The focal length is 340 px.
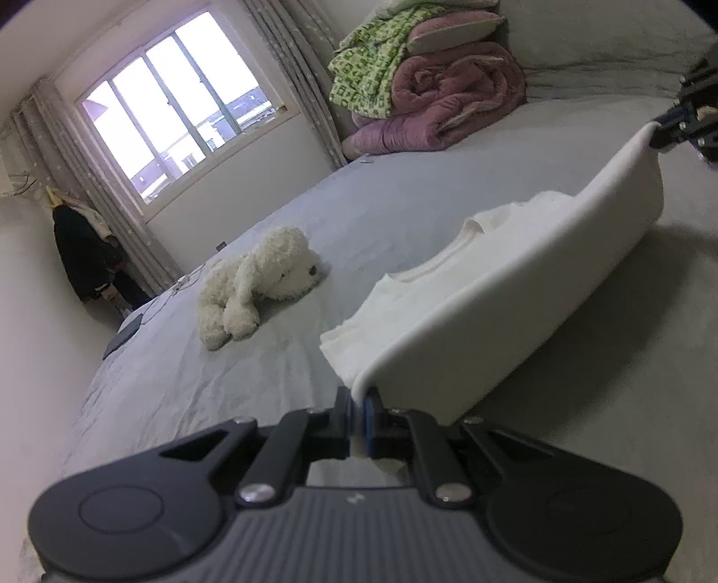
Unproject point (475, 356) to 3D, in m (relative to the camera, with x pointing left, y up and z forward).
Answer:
(-0.062, -0.021, 0.164)

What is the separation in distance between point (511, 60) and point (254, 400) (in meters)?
1.229

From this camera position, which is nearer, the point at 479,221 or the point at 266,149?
the point at 479,221

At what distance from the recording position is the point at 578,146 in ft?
1.531

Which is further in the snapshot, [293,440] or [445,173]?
[445,173]

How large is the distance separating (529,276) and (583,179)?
38.7 centimetres

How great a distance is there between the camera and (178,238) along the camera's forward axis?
2205mm

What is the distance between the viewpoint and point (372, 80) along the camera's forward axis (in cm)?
88.1

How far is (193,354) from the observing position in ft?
1.964

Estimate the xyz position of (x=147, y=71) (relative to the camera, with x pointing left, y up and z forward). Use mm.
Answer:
(1577, 1844, 1663)

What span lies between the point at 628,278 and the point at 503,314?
0.182 meters

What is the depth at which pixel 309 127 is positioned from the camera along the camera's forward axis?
212.9cm

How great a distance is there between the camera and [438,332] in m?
0.151

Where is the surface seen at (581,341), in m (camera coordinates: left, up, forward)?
(-0.173, -0.020, 0.215)

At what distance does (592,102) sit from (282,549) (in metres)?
1.031

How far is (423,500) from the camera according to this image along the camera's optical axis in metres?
0.060

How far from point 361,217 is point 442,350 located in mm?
601

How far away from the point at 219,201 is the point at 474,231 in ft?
7.328

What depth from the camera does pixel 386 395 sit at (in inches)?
6.10

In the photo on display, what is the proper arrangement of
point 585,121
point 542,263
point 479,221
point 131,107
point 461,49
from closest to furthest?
point 542,263
point 479,221
point 585,121
point 461,49
point 131,107

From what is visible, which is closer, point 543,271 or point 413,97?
point 543,271

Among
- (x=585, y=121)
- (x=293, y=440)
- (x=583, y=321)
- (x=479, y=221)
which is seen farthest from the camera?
(x=585, y=121)

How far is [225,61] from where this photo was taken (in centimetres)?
184.7
